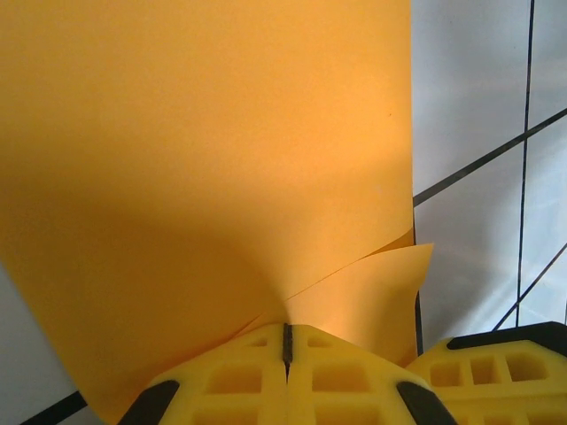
Point x=508, y=243 sits 7 inches from the camera.
Checking point x=491, y=339 against point x=292, y=101, the one with less depth is point x=292, y=101.
Point x=261, y=122 sits 3 inches from the camera.
The camera is separated from point x=209, y=191 by 3 inches.
From the lens, point x=135, y=248 is about 3 inches away.
